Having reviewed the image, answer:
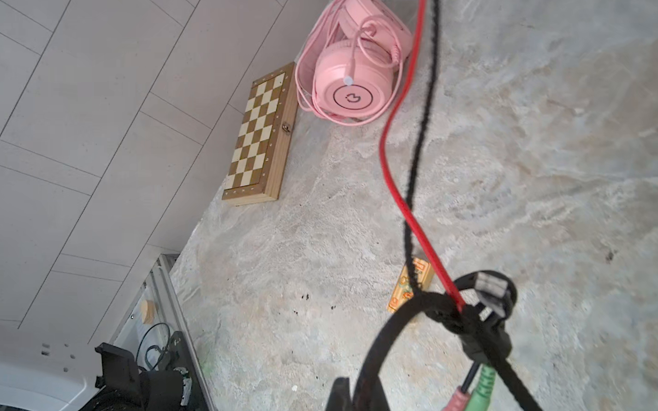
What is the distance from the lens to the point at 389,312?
32.9cm

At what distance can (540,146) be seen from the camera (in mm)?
282

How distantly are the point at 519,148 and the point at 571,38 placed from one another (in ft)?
0.384

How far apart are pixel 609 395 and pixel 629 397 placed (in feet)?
0.036

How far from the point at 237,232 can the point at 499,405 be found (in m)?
0.460

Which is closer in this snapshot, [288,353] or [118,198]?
[288,353]

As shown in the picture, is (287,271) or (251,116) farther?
(251,116)

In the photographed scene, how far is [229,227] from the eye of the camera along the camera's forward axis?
59.1 cm

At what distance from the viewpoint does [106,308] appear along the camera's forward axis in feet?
2.378

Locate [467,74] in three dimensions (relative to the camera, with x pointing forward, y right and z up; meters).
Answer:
(0.364, 0.167, 0.146)

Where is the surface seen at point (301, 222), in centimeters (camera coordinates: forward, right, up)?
(46.8, -3.8, -2.6)

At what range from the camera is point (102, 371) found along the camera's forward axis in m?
0.401

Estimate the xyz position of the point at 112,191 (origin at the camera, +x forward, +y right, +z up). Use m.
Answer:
(0.633, -0.406, 0.024)

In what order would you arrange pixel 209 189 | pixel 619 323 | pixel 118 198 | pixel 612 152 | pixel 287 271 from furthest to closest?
pixel 209 189, pixel 118 198, pixel 287 271, pixel 612 152, pixel 619 323

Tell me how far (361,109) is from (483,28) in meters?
0.173

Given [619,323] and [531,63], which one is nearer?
[619,323]

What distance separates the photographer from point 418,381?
28.6cm

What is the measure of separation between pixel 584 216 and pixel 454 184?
0.392 feet

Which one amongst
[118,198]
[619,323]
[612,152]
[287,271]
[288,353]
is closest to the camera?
[619,323]

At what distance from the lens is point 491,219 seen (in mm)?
290

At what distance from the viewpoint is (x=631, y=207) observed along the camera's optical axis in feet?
0.732

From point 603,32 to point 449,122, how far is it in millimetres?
156

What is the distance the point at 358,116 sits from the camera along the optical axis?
447 millimetres
